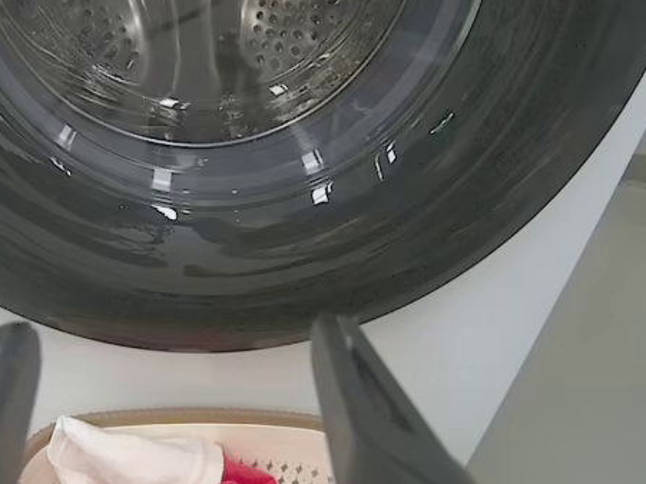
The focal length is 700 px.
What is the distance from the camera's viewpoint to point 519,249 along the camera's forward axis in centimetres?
51.8

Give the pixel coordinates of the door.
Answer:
[570,78]

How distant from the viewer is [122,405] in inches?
21.90

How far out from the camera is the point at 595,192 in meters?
0.50

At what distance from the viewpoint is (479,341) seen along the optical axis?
0.55 m
